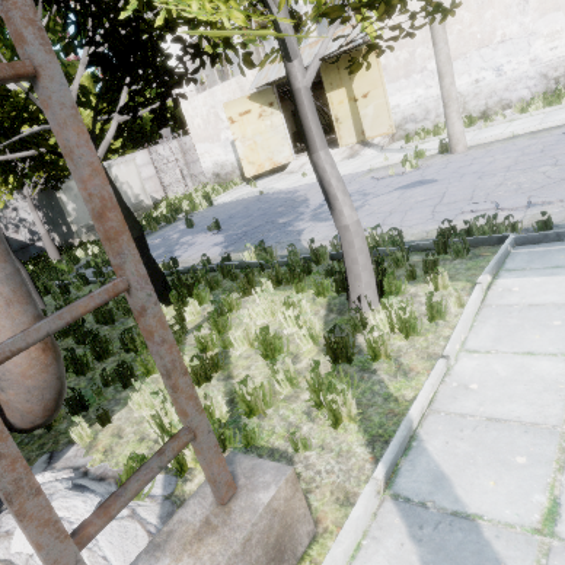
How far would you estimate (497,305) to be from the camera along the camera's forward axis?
18.4 feet

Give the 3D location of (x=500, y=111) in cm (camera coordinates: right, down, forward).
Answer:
(784, -621, 1822)

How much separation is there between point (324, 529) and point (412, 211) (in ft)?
26.8

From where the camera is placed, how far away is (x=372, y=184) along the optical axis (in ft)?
48.1

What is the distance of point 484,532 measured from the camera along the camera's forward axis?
9.83ft

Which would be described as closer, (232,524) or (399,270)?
(232,524)

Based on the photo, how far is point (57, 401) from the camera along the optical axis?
3944mm

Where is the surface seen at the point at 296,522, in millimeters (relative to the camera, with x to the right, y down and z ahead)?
(83, 1609, 3092)

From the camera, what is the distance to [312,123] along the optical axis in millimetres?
5841

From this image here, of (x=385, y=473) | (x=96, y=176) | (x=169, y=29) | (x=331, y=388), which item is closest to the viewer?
(x=96, y=176)

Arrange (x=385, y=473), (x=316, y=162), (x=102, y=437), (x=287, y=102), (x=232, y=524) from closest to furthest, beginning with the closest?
(x=232, y=524), (x=385, y=473), (x=102, y=437), (x=316, y=162), (x=287, y=102)

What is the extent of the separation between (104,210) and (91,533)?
5.30ft

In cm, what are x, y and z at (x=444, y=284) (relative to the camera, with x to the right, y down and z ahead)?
(208, 4, 632)

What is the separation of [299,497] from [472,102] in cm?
2054

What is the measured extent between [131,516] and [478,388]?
126 inches

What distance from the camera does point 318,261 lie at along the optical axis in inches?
347

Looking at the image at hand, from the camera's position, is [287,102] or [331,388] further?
[287,102]

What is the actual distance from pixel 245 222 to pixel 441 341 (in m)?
11.0

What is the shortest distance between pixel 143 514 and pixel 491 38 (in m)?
20.9

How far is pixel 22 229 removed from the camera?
23929 mm

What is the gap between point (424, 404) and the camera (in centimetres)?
416

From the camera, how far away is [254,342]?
20.5ft

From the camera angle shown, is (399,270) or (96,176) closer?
(96,176)
